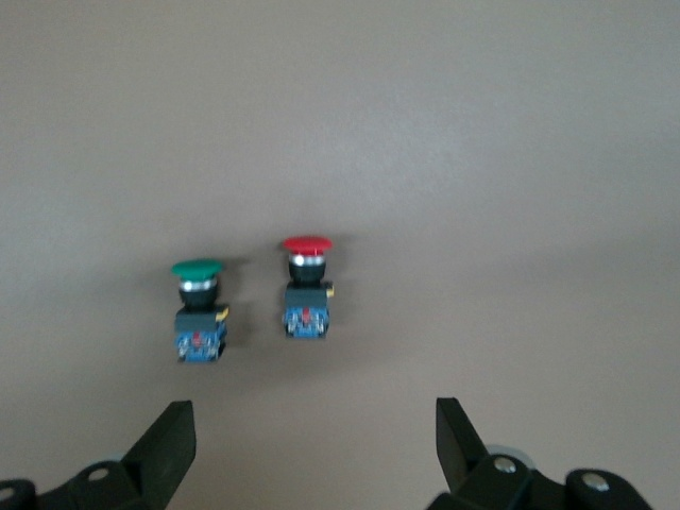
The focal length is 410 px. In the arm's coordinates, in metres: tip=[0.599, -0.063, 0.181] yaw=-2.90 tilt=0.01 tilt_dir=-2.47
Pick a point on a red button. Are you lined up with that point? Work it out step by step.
Red button: pixel (305, 286)
Spot straight below the gripper: (324, 309)
Offset right in the image ≈ -0.015 m
Offset up in the image ≈ 0.018 m
Image right, in the arm's axes = (cos(yaw), sin(yaw)) = (cos(-2.90), sin(-2.90)) = (-0.971, -0.239)
Image up, in the arm's axes = (-sin(yaw), cos(yaw)) = (0.239, -0.971)
Move = offset right × image right + offset up × image up = -0.015 × (-0.971, -0.239) + 0.018 × (0.239, -0.971) = (0.019, -0.014) m
Target = tip + move = (0.599, -0.063) + (0.019, -0.014) = (0.618, -0.077) m
Distance to move = √(0.019² + (-0.014)²) = 0.024 m
Lined up (within 0.02 m)? 0.024 ≥ 0.02, so no
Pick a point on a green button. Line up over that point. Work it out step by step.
Green button: pixel (199, 307)
Spot straight below the gripper: (324, 309)
Offset right in the image ≈ -0.099 m
Offset up in the image ≈ 0.002 m
Image right, in the arm's axes = (cos(yaw), sin(yaw)) = (cos(-2.90), sin(-2.90)) = (-0.971, -0.239)
Image up, in the arm's axes = (-sin(yaw), cos(yaw)) = (0.239, -0.971)
Move = offset right × image right + offset up × image up = -0.099 × (-0.971, -0.239) + 0.002 × (0.239, -0.971) = (0.097, 0.022) m
Target = tip + move = (0.599, -0.063) + (0.097, 0.022) = (0.696, -0.041) m
Distance to move = √(0.097² + 0.022²) = 0.099 m
Lined up before the move (within 0.02 m)? 0.099 ≥ 0.02, so no
